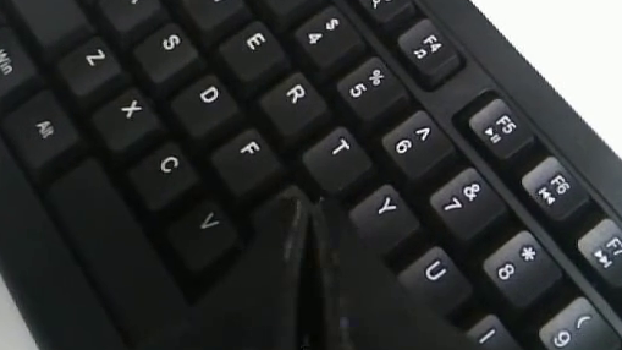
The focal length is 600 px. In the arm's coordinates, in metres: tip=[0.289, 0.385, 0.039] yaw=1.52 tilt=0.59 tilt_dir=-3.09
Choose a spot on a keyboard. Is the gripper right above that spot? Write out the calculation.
Keyboard: at (212, 33)
Where the gripper would land: (312, 270)
Error right in the picture ≈ -0.028 m
Error up in the picture ≈ 0.064 m
Picture right, in the arm's axes = (cos(yaw), sin(yaw)) = (cos(1.52), sin(1.52)) = (0.051, 0.999)
Picture up, in the arm's axes = (-sin(yaw), cos(yaw)) = (-0.999, 0.051)
Move = error right × picture right + error up × picture up = -0.028 × (0.051, 0.999) + 0.064 × (-0.999, 0.051) = (-0.065, -0.025) m
New position = tip + move = (0.289, 0.385) + (-0.065, -0.025) = (0.224, 0.360) m
Distance to move = √((-0.065)² + (-0.025)²) = 0.070 m
Lined up (within 0.02 m)? 0.070 ≥ 0.02, so no
